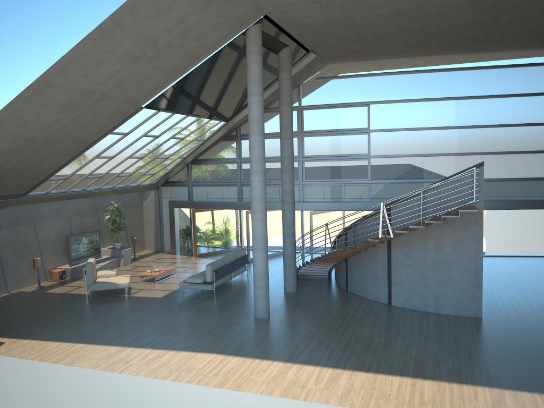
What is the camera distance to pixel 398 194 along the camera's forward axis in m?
16.4

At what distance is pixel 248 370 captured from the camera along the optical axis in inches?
337

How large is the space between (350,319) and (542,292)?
19.1 feet

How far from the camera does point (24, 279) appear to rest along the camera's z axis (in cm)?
1497

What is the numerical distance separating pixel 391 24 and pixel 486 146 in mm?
6312

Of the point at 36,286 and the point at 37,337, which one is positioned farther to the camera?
the point at 36,286

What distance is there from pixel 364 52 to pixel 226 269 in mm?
8009

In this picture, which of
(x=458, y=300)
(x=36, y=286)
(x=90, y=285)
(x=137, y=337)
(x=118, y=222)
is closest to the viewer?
(x=137, y=337)

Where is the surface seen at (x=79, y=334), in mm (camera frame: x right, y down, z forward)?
(-4336, 2945, 10638)

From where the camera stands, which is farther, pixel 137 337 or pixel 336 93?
pixel 336 93

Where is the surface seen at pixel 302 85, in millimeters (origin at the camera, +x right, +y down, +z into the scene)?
(1084, -4270, 17017)

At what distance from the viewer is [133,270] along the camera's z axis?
17.0 metres

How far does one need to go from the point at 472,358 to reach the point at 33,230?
1337 cm

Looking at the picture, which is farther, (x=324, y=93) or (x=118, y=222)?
(x=118, y=222)

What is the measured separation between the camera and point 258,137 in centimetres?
1105

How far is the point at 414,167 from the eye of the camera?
16.2 meters

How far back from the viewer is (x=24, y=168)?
1190 cm

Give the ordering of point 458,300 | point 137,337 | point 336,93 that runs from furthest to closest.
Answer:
point 336,93 → point 458,300 → point 137,337

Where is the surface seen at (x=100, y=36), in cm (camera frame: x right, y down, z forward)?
(-305, -297, 835)

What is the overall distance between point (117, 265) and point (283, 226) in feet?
25.0

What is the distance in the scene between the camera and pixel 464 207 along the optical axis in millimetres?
10243

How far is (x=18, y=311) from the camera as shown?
41.0 feet

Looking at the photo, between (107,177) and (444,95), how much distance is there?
11.7 meters
